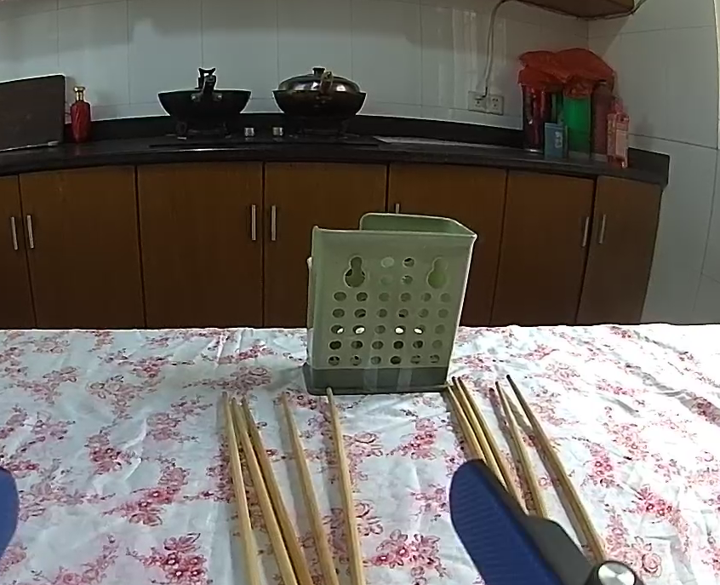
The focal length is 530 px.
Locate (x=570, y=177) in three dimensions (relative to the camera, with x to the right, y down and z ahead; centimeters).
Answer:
(74.1, -39.2, 167.7)

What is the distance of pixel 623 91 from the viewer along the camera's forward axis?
6.390ft

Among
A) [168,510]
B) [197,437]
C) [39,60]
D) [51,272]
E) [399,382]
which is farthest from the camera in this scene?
[39,60]

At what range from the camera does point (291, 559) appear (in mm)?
253

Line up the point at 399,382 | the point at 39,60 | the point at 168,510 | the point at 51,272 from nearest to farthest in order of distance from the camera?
1. the point at 168,510
2. the point at 399,382
3. the point at 51,272
4. the point at 39,60

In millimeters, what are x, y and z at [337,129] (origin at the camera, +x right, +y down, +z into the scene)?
(-61, -557, 1743)

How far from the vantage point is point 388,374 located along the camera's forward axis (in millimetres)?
441

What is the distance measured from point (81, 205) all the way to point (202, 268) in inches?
16.42

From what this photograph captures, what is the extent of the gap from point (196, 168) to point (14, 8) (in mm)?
1206

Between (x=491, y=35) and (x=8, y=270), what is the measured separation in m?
2.081

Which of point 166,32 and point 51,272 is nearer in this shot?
point 51,272

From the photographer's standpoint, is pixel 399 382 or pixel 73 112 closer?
pixel 399 382

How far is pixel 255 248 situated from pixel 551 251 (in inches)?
39.80

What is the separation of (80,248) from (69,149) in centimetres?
37.9

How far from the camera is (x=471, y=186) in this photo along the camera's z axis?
1616 mm

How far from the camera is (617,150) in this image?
177.0cm

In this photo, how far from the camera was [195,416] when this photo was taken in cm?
37.9

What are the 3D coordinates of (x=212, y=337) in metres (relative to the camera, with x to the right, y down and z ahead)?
(-0.150, 0.046, 0.517)

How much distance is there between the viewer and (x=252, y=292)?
5.148ft

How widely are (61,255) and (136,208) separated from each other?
0.284 m

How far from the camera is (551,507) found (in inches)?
12.35

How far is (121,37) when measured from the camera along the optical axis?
170.6cm

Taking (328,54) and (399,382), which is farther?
(328,54)
